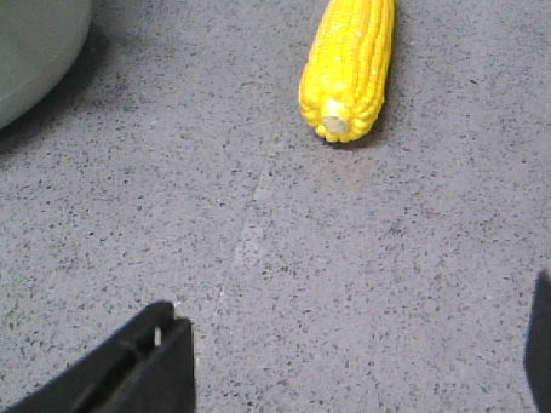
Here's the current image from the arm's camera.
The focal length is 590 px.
Prompt: For the fingertips to meet the yellow corn at column 344, row 72, what sideways, vertical and forward/back shift is required?
Response: Move 0.5 cm left, 0.7 cm up and 24.4 cm forward.

